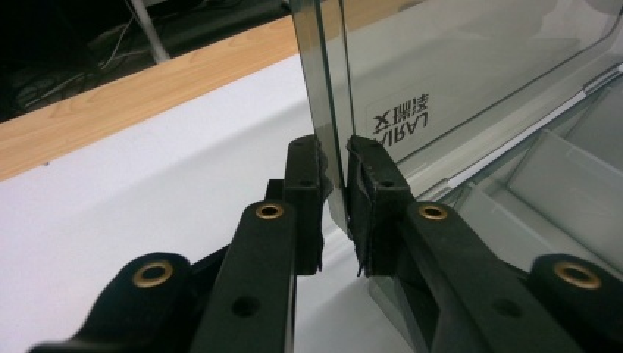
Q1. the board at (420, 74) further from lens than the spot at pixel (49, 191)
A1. no

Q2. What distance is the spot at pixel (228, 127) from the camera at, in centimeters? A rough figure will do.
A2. Roughly 21 cm.

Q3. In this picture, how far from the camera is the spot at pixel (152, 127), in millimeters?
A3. 216 mm.

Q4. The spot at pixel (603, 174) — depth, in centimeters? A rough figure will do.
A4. Depth: 12 cm.

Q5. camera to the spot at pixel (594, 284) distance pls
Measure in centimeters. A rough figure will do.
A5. I'd say 6 cm.

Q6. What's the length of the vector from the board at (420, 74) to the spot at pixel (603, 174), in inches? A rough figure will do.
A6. Looks like 3 in.

